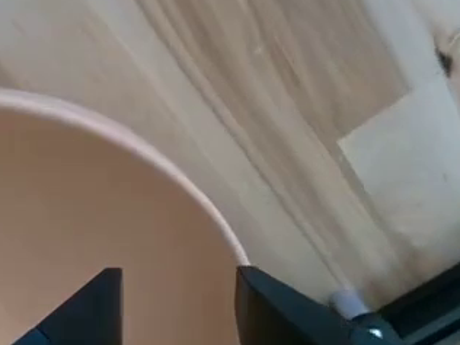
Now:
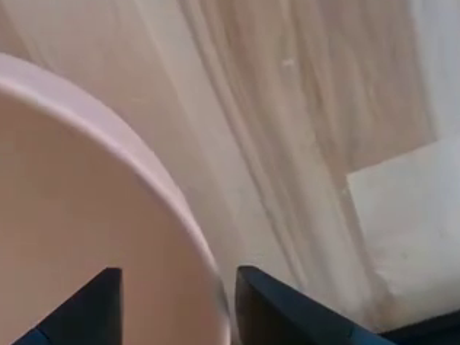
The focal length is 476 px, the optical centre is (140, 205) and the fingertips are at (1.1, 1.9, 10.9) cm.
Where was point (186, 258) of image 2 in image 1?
[216, 248]
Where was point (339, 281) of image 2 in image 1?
[361, 246]
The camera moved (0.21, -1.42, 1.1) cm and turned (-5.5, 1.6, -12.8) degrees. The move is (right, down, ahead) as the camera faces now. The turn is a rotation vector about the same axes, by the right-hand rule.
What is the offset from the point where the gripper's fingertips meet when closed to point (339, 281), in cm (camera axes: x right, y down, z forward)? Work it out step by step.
Same point in image 1: (361, 246)
Lens distortion: small
Corrected for the turn = (361, 246) rotated by (5.5, -1.6, 12.8) degrees = (334, 246)
Parallax in y = 246 − 281 = -35 px
Pixels from centre = 246 − 205 = 41 px
Depth = (focal length × move down − pixels from centre × move ahead) ÷ parallax = (476 × (-1.42) − 41 × 1.1) ÷ (-35) = (-675.92 − 45.1) ÷ (-35) = -721.02 ÷ (-35) = 20.6 cm
Right of the camera = (x − centre x) × depth ÷ focal length = (339 − 140) × 20.6 ÷ 476 = 8.6 cm
Down from the camera = (y − centre y) × depth ÷ focal length = (281 − 205) × 20.6 ÷ 476 = 3.3 cm
Offset = (right, down, depth) − fingertips = (8.6, 3.3, 20.6) − (1.1, 1.9, 10.9) = (7.5, 1.4, 9.7) cm
Would the fingertips close on that exact spot? no
